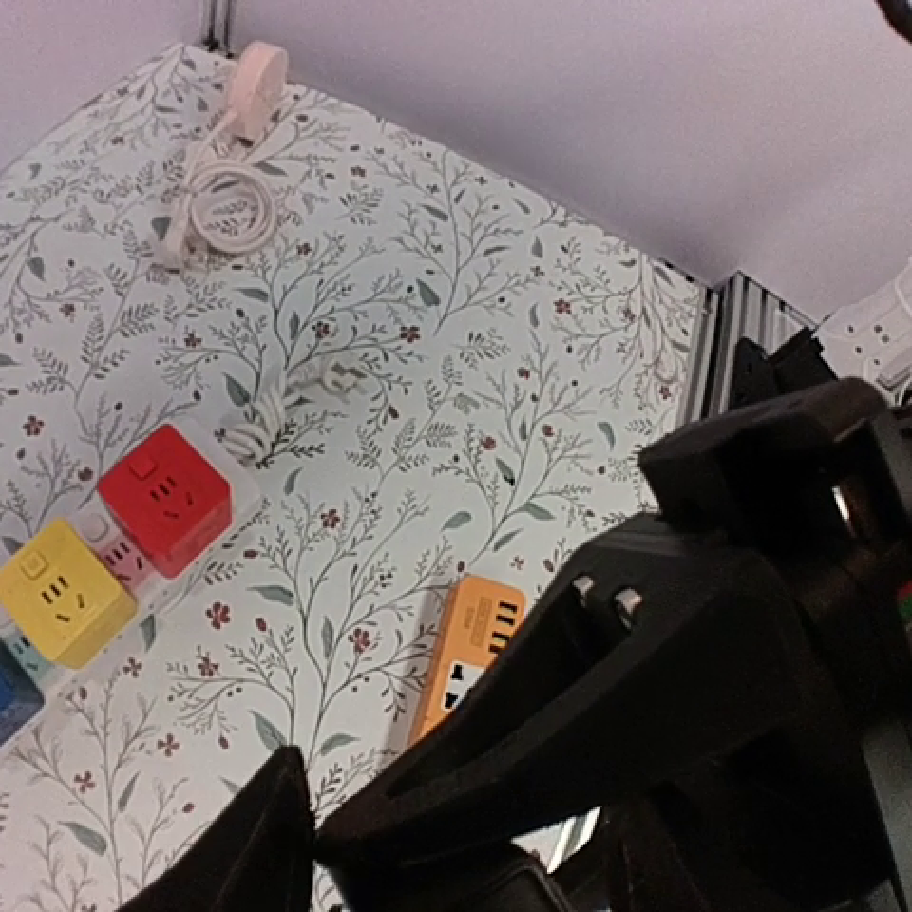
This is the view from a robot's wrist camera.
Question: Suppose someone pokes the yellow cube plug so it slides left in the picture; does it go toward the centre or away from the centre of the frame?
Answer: Away from the centre

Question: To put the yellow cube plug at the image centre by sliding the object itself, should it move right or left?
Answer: Right

